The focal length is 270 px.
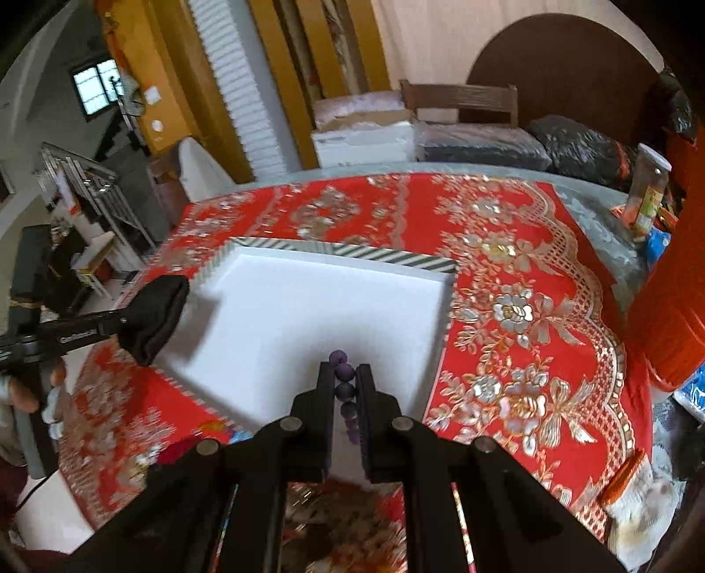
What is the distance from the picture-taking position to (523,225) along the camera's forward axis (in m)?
0.33

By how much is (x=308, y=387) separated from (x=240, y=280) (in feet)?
0.66

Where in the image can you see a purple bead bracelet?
(344, 384)

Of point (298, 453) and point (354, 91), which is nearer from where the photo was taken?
point (298, 453)

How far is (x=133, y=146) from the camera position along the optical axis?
230.3cm

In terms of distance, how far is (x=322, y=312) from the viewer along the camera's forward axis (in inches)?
11.81

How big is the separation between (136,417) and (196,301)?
19.0 centimetres

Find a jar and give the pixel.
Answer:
[648, 194]

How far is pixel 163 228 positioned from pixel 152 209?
0.34m

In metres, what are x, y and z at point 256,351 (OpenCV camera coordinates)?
(-0.092, 0.054, 0.284)

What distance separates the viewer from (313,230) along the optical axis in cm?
41.9

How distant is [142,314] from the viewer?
20.5 cm

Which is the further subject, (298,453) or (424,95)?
(424,95)

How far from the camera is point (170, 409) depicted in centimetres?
25.7

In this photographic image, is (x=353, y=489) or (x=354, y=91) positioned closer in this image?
(x=353, y=489)

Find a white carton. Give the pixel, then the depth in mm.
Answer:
(361, 141), 575 mm

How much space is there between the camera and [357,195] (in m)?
0.46

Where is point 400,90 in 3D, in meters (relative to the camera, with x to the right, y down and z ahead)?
(0.202, -0.705, 0.681)

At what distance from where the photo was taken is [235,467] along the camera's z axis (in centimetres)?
6.0

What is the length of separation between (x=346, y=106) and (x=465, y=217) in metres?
0.72
